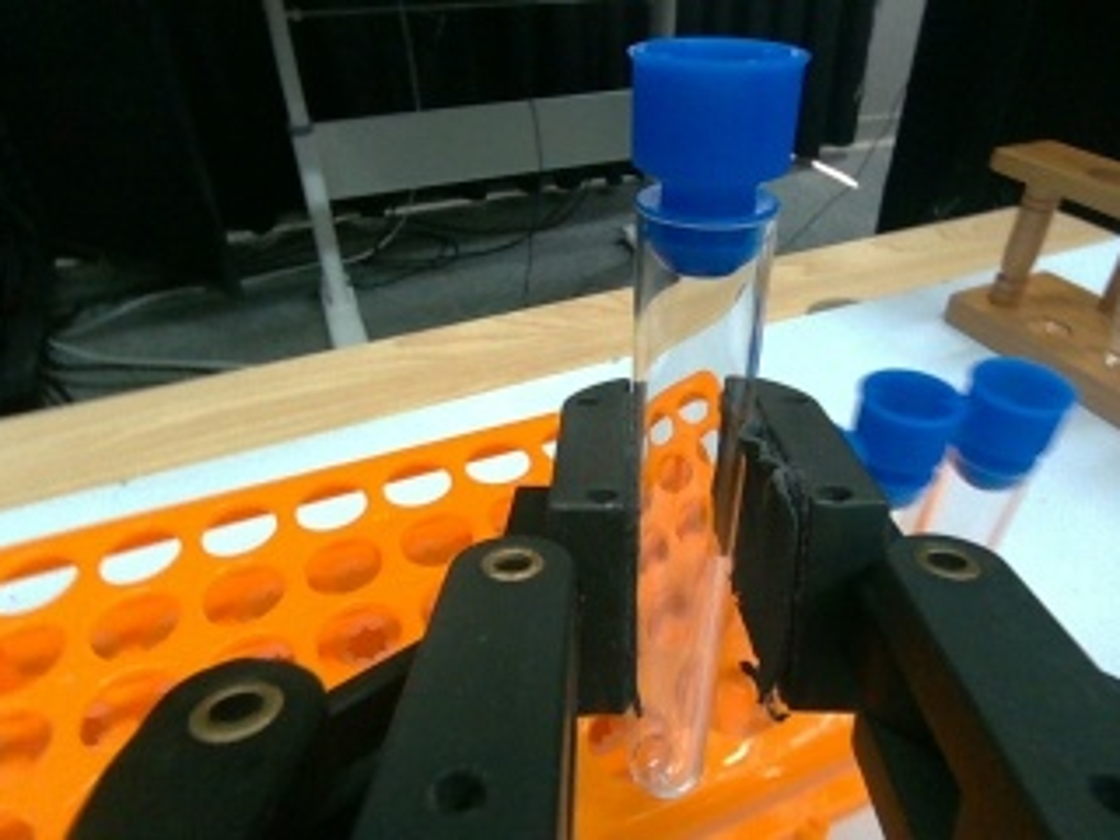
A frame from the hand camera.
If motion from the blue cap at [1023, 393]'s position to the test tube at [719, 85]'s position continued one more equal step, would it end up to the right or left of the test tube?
Left

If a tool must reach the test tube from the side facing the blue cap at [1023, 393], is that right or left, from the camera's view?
Right

